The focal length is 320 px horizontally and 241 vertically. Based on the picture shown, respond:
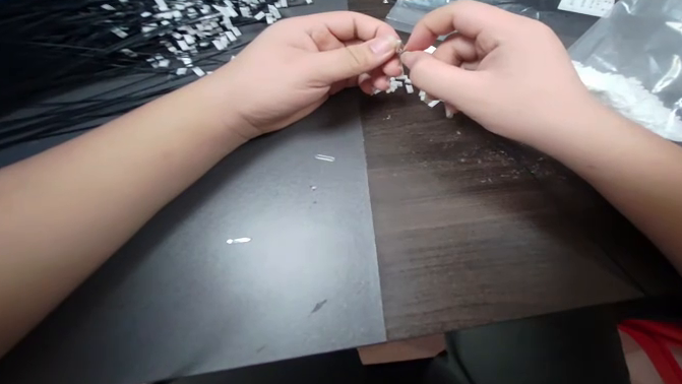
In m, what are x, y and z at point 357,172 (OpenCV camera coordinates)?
(0.012, -0.019, 0.247)

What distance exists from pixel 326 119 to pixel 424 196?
0.113 m

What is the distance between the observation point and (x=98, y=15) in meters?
0.283

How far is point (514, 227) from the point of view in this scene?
0.221 metres

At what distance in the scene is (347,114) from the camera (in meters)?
0.262

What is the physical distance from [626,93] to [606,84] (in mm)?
19

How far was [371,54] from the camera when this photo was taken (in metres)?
0.189

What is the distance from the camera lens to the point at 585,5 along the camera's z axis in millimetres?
214

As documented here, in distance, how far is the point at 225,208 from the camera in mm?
256

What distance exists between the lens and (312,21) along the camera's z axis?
18.8 cm

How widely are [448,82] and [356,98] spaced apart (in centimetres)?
11.9

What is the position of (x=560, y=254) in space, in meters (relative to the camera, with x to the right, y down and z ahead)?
(0.148, 0.058, 0.213)

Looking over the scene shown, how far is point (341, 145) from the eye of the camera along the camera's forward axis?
0.256m

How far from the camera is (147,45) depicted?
0.949 feet

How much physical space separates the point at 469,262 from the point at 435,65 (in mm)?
168

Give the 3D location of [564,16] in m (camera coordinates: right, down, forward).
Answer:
(0.208, -0.214, 0.229)
